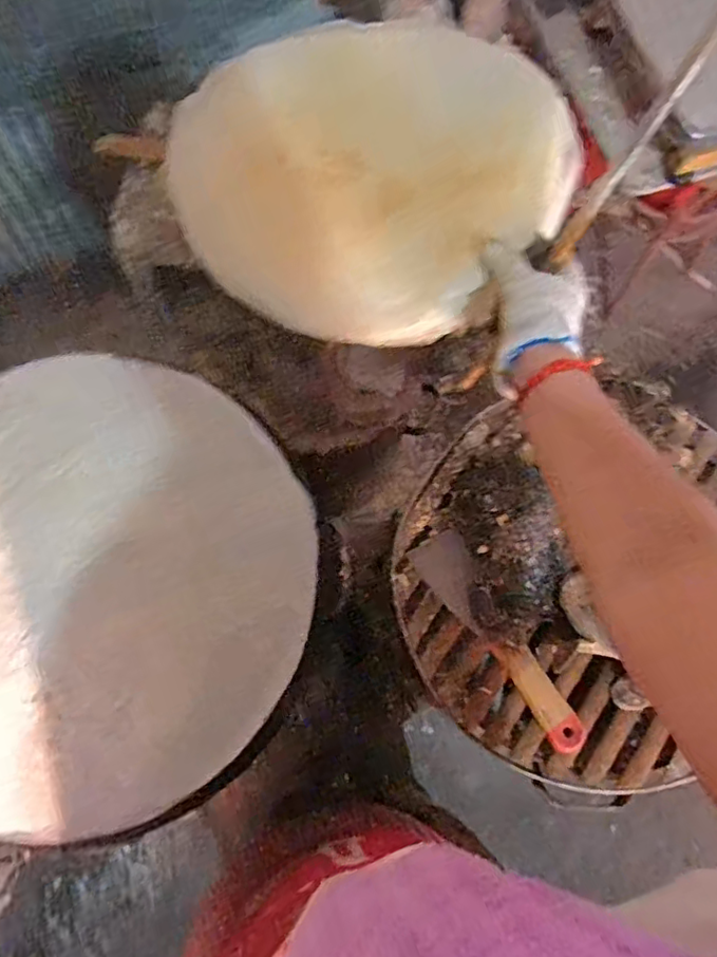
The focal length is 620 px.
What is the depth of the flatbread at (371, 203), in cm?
61.3
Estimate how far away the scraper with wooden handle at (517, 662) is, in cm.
57.4
